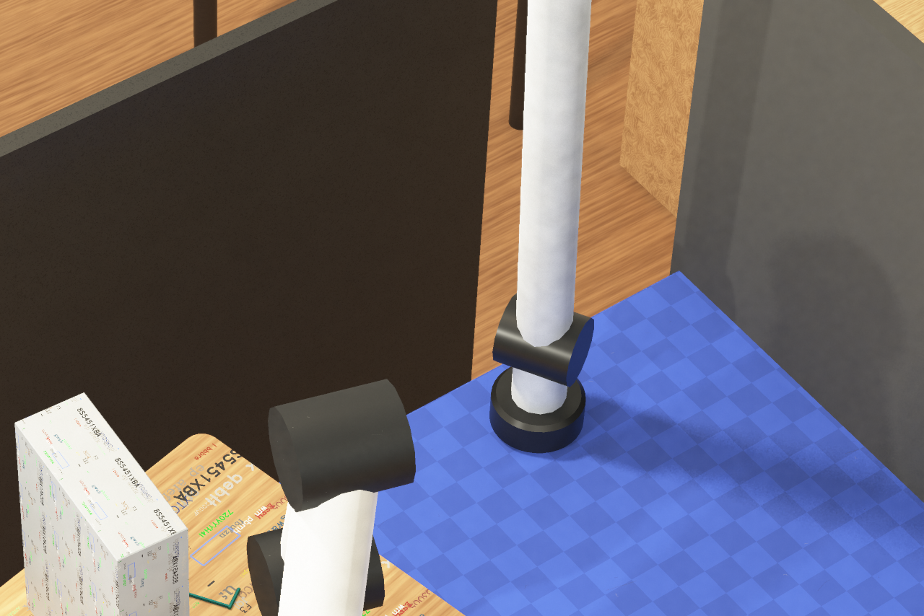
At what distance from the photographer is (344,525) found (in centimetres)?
265.3

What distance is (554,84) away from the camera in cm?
279.3

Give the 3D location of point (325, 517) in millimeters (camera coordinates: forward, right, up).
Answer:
(2650, -98, -150)

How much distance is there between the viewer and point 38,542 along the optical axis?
2.889 m

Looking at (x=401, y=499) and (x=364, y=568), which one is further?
(x=401, y=499)

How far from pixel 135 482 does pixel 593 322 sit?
1.551 feet

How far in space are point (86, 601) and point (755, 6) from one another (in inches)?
28.42

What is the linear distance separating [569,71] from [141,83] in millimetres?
510

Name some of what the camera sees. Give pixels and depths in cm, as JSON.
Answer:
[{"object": "hex key", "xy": [216, 602], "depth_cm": 299.4}]

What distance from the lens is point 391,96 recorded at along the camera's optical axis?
132.72 inches

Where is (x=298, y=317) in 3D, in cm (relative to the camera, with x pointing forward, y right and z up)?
(350.1, -15.5, -0.9)

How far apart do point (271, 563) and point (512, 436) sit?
1.220 feet

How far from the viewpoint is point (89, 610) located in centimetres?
284.3

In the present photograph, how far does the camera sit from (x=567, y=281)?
2987mm

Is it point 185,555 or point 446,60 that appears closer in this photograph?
point 185,555

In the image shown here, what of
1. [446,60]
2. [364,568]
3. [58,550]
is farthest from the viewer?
[446,60]

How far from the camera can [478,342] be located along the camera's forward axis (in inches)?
164.54

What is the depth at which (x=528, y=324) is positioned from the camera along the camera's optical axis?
302.7 cm
